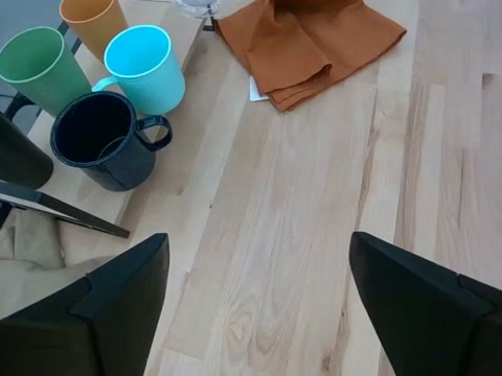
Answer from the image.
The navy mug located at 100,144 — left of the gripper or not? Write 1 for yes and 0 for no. 1
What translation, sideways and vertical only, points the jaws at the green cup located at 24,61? 26.9 centimetres to the left; 6.5 centimetres up
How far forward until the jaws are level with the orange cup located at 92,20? 38.7 centimetres
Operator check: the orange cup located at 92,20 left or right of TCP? left
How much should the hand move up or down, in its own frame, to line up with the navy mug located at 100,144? 4.0 centimetres down
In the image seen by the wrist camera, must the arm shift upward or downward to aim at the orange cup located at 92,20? up
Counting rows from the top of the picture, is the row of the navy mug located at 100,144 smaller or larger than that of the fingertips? smaller
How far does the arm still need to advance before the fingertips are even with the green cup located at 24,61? 35.4 centimetres
